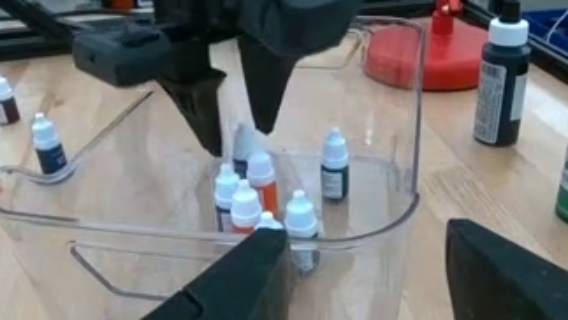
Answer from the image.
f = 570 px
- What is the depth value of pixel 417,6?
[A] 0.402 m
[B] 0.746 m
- B
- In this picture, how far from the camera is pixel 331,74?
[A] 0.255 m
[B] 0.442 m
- B
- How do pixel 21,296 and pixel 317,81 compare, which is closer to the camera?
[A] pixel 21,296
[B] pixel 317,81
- A
